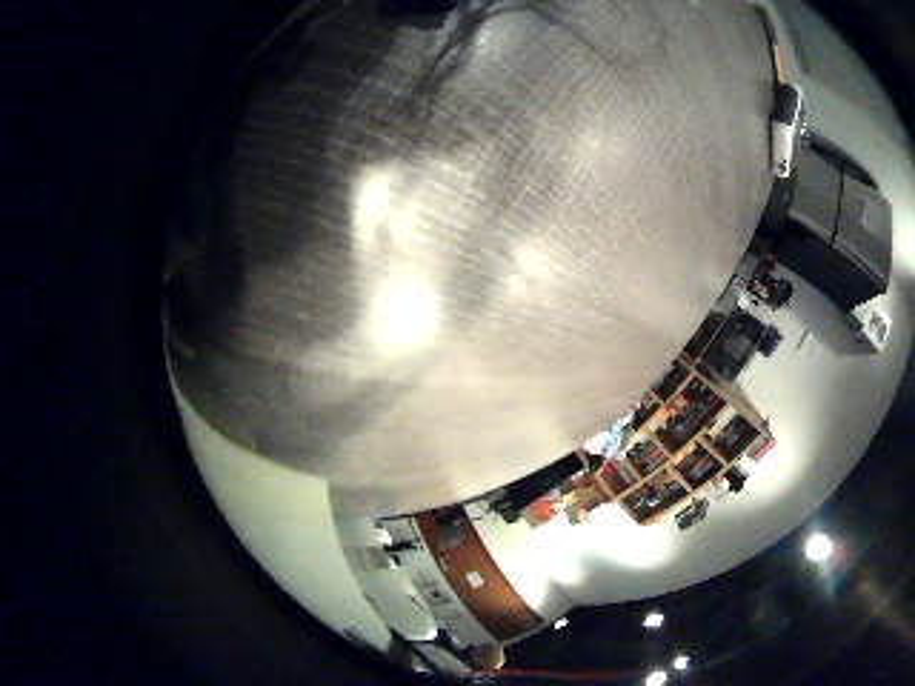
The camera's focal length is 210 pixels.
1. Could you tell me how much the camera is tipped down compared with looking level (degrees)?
45
